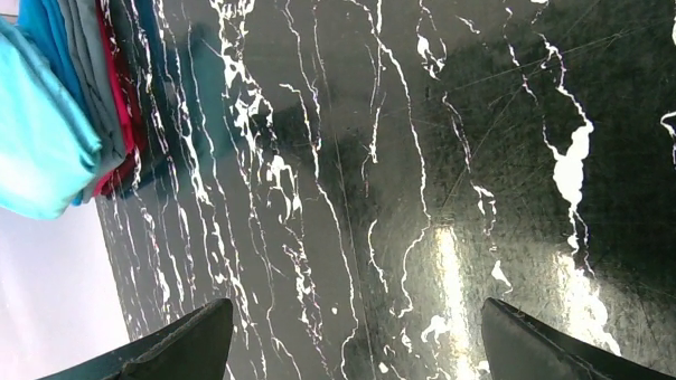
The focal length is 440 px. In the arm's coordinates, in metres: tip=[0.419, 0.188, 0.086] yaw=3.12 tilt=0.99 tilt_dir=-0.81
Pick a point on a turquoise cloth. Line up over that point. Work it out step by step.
Turquoise cloth: at (48, 142)
Where the gripper would land: (476, 269)
Gap right in the picture ≈ -0.435 m
Gap up in the picture ≈ 0.064 m
Picture right, in the arm's axes = (cos(yaw), sin(yaw)) = (cos(3.12), sin(3.12)) = (-1.000, 0.022)
Picture up, in the arm's axes = (-sin(yaw), cos(yaw)) = (-0.022, -1.000)
Move = gap right × picture right + gap up × picture up = -0.435 × (-1.000, 0.022) + 0.064 × (-0.022, -1.000) = (0.434, -0.074) m
Target = tip + move = (0.419, 0.188) + (0.434, -0.074) = (0.853, 0.114) m
Distance to move = √(0.434² + (-0.074)²) = 0.440 m
Lined up before moving (within 0.02 m)? 0.440 ≥ 0.02, so no
